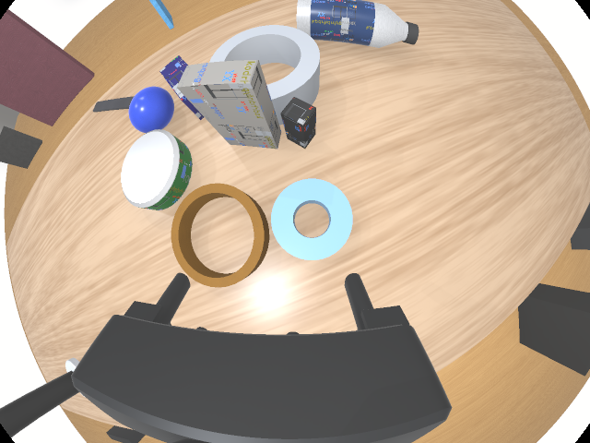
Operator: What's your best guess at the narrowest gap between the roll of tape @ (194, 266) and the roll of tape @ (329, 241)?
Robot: 6 mm
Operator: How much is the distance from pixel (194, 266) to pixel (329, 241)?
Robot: 127 mm
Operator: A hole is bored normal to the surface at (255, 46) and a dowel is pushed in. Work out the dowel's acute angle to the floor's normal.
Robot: 90 degrees
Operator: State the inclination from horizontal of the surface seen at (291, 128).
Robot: 90 degrees
